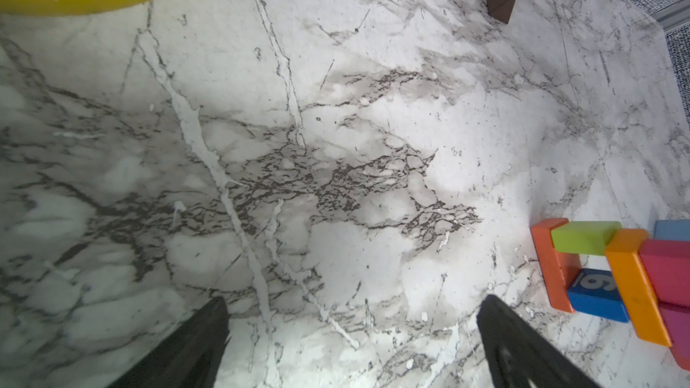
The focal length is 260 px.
> If a right-to-left scan line sweeps across the photo, does it pass the gripper before or after the tower?
After.
> If horizontal pixel positions are counted from the image's right edge, is the tower's value smaller or larger than the gripper's?
Smaller.
> Would cropping away the left half of this picture keep the blue number block seen at column 595, row 292 in view?
Yes.
> If you counted objects on each side of the photo's vertical midline, which side's count, left or right, would include the blue number block seen at column 595, row 292?
Right.
